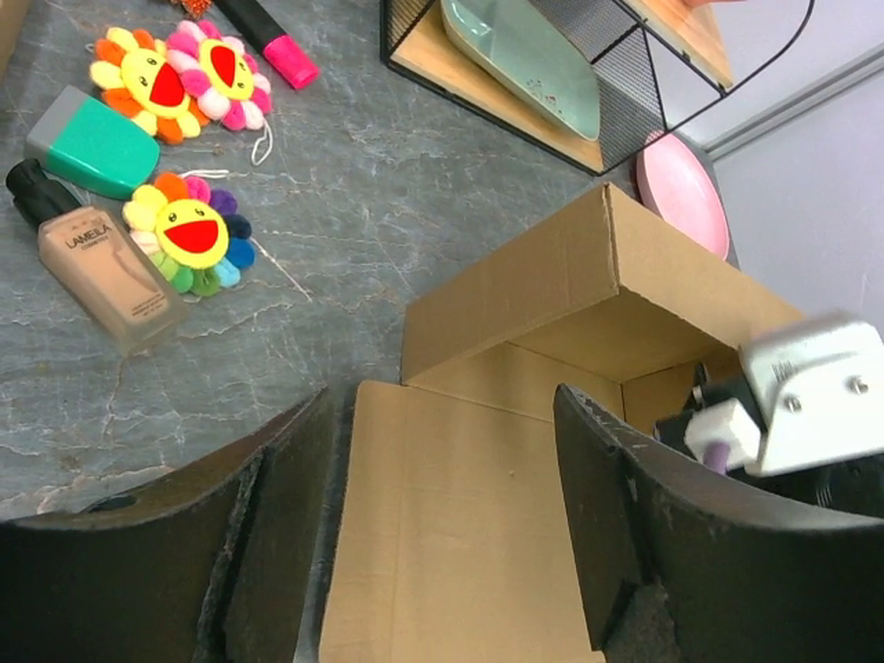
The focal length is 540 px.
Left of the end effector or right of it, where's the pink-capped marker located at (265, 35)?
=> left
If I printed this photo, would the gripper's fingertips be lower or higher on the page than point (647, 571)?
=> higher
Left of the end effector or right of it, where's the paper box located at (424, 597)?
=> left
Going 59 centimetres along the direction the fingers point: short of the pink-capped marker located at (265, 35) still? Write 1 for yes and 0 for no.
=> 0
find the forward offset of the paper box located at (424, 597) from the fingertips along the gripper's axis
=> 0.8 centimetres
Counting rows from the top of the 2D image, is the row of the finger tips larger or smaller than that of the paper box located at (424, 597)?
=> smaller
